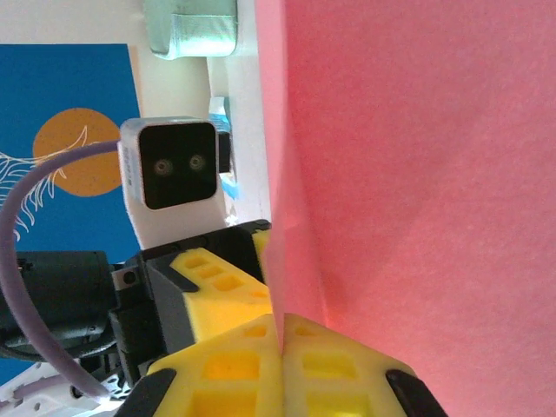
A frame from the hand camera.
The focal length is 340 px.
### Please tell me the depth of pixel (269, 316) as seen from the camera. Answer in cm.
Somewhere near 8.8 centimetres.

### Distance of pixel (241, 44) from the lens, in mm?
Looks like 463 millimetres.

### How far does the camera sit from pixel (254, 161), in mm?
Close to 499 millimetres.

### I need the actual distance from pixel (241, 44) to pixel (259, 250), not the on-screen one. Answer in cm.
Straight line: 38.3 centimetres.

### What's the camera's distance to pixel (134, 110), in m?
Pixel (134, 110) sits about 0.649 metres away.

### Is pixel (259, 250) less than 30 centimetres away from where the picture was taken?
yep

